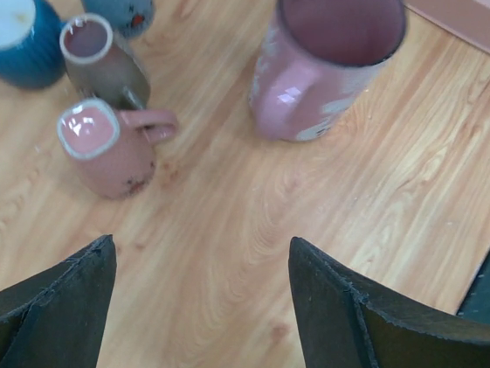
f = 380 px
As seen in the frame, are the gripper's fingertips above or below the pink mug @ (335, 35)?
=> below
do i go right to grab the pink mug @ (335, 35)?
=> yep
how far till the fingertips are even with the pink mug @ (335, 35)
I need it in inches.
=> about 7.4 inches
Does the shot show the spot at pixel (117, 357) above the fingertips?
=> nope
